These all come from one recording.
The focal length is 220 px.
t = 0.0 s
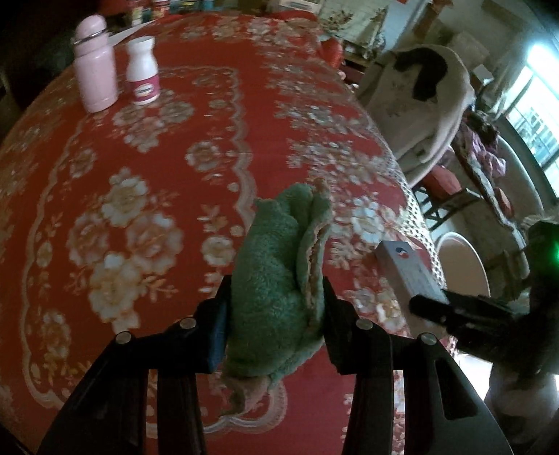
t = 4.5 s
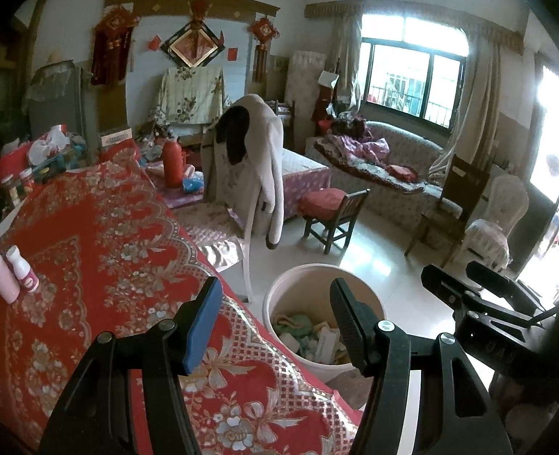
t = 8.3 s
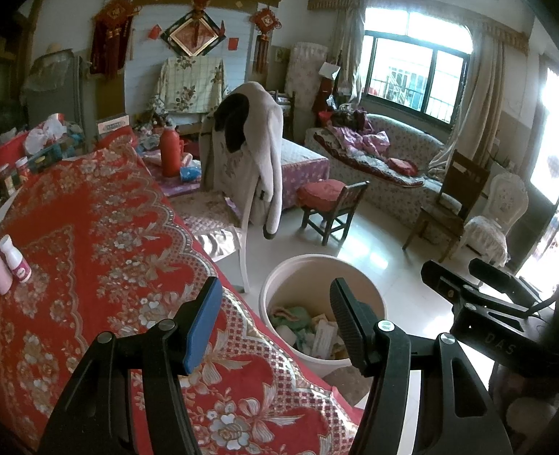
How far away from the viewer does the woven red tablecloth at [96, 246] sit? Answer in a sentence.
The camera is 36.9 centimetres from the woven red tablecloth at [96, 246].
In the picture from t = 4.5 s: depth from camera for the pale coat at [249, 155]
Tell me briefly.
74.4 centimetres.
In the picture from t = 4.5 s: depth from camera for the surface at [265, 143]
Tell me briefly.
Estimated at 71.9 centimetres.
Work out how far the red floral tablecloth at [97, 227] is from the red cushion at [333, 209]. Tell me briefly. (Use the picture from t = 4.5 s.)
Roughly 132.0 centimetres.
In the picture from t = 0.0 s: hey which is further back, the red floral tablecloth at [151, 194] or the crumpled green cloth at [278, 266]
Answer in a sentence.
The red floral tablecloth is deeper.
